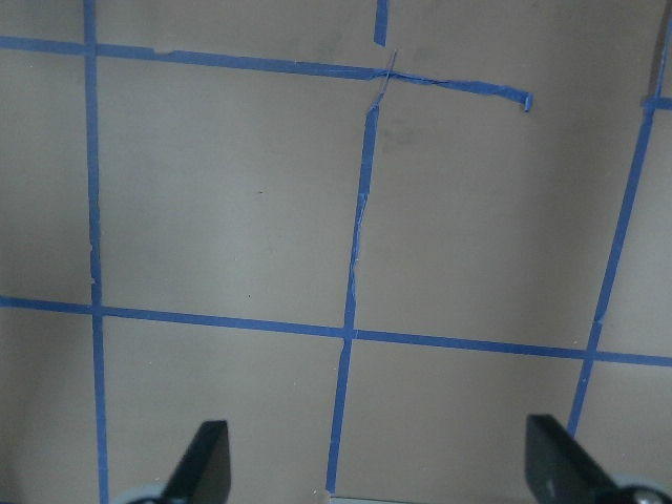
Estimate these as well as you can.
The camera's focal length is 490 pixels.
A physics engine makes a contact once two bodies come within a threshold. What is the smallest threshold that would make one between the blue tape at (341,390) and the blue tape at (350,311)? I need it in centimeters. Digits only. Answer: 1
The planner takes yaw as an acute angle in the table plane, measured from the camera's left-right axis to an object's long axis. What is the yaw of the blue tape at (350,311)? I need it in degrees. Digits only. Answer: 85
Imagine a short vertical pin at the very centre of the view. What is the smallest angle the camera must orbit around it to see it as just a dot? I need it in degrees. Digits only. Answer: 15
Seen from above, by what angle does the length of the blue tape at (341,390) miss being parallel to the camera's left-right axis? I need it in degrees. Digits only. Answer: 84
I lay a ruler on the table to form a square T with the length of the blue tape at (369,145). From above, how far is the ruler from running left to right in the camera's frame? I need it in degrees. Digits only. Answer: 1
